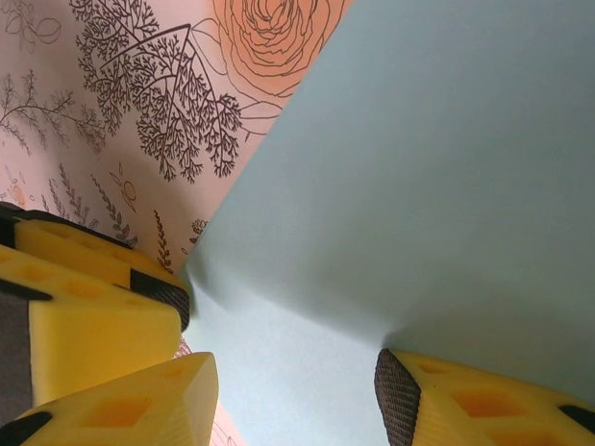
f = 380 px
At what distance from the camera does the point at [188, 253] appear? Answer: The camera is 129 mm from the point at [188, 253].
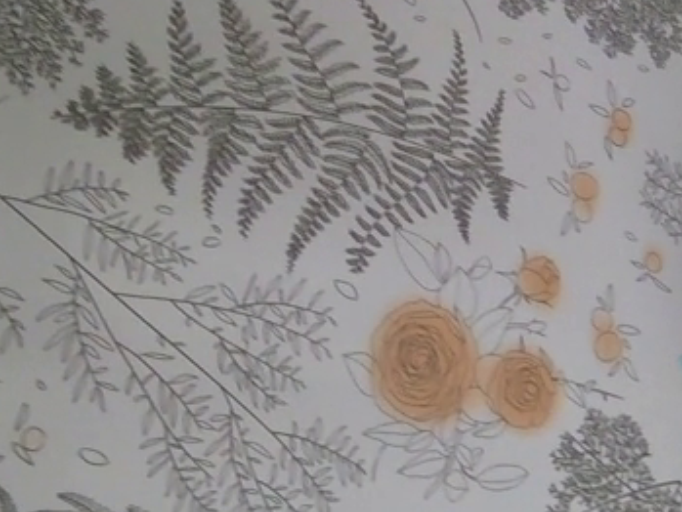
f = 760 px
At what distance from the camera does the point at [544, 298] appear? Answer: The camera is 280 mm from the point at [544, 298].
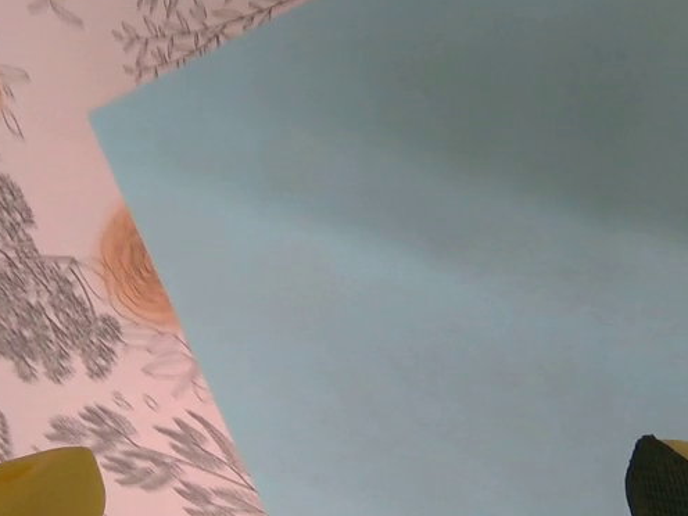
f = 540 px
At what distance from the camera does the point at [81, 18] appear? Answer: The camera is 164 mm from the point at [81, 18].
